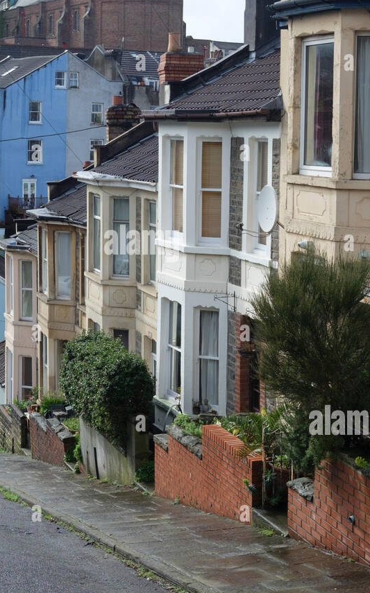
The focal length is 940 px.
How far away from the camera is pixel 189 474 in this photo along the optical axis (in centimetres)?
1385

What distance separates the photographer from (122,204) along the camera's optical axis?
2065 cm

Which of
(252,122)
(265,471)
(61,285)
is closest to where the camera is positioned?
(265,471)

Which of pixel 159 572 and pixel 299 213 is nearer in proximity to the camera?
pixel 159 572

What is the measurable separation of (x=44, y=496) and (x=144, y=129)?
1125 centimetres

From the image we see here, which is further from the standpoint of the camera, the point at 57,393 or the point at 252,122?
the point at 57,393

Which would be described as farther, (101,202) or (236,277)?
(101,202)

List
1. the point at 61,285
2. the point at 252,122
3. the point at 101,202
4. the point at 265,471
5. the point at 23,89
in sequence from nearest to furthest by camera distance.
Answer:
the point at 265,471 → the point at 252,122 → the point at 101,202 → the point at 61,285 → the point at 23,89

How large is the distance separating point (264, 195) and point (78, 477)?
7665 millimetres

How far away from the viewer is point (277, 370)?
917 cm

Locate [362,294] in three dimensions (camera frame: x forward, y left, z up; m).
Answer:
(9.26, -1.72, 0.02)

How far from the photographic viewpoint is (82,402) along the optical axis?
17073 millimetres

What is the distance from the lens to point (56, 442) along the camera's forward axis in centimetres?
2089

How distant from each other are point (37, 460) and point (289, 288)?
589 inches

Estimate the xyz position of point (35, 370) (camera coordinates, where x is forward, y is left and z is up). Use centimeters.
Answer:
(2929, 468, -232)

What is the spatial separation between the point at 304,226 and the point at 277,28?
6.77 metres

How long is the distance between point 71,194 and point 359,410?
60.8 feet

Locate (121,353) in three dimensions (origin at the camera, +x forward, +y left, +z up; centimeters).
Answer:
(1649, 112, -100)

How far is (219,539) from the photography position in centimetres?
1097

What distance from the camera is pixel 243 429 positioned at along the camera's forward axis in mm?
12582

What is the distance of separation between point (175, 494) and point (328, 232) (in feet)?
16.8

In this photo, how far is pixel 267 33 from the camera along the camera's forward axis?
1780 centimetres

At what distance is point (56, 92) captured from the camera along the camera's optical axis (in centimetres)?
5598
